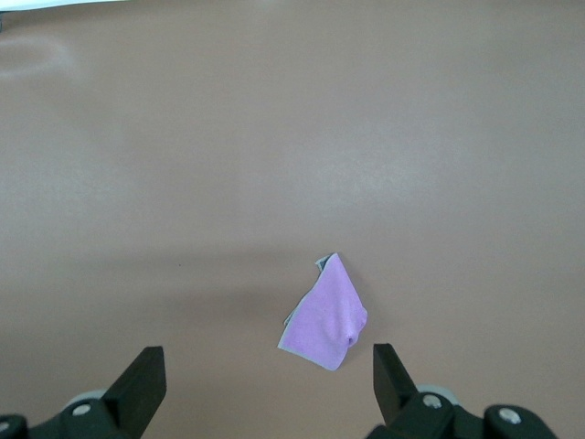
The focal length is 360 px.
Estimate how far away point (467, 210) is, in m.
0.589
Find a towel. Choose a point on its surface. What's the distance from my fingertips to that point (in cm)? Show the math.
Where the fingertips would meet: pixel (271, 349), depth ≈ 16.4 cm
Towel: pixel (326, 319), depth ≈ 60.3 cm
Forward = object depth - fingertip depth = 60.3 - 16.4 = 43.9 cm
Right of the fingertips ≈ 6.6 cm
Down from the fingertips ≈ 10.9 cm
Total distance = √(forward² + right² + down²) = √(43.9² + 6.6² + 10.9²) = 45.7 cm
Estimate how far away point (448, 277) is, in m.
0.597
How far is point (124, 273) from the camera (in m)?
0.619
